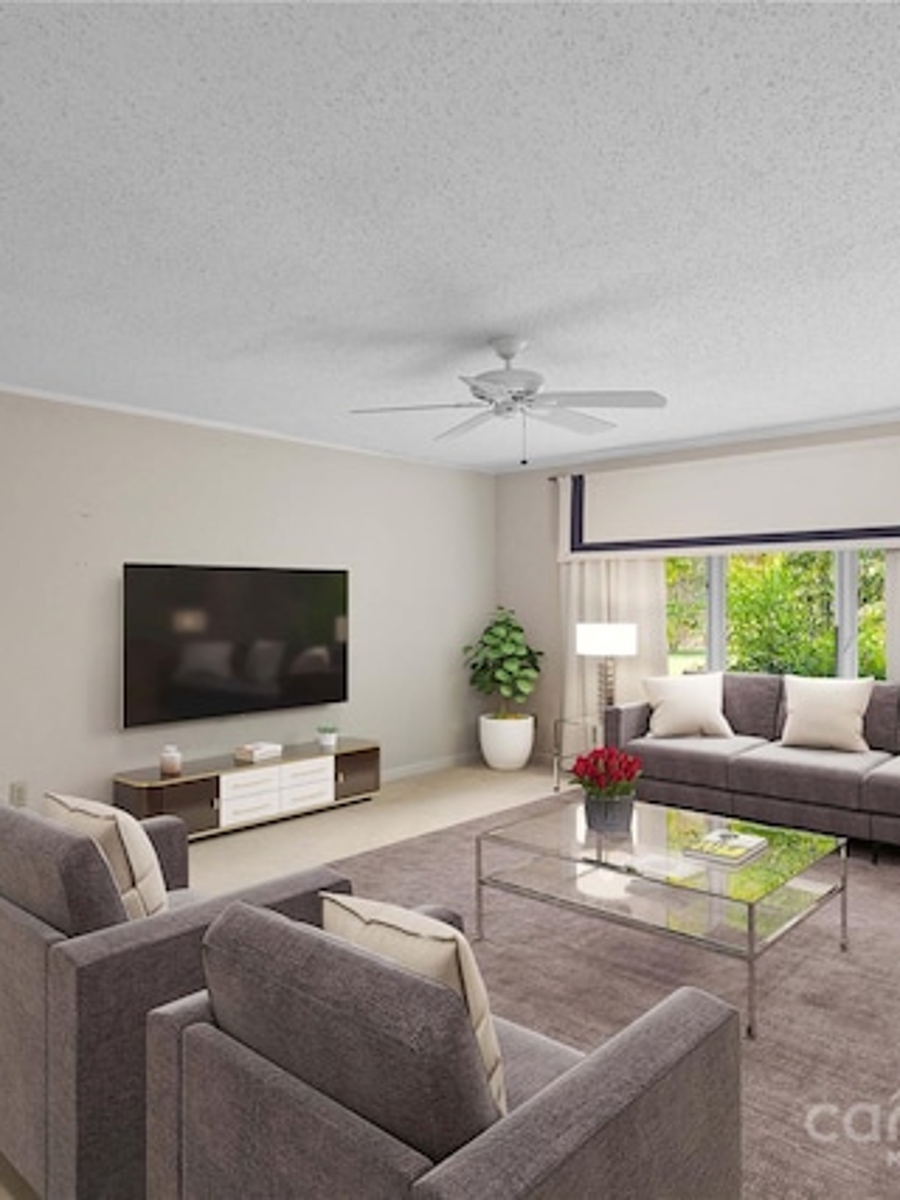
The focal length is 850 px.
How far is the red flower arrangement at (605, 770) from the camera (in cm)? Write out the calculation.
Edge pixels: (569, 770), (641, 770)
Physical size: about 29.8 cm
Apparent size = 641 - 569 = 72 px
Distance = focal length * physical size / apparent size = 850 * 29.8 / 72 = 351.8 cm
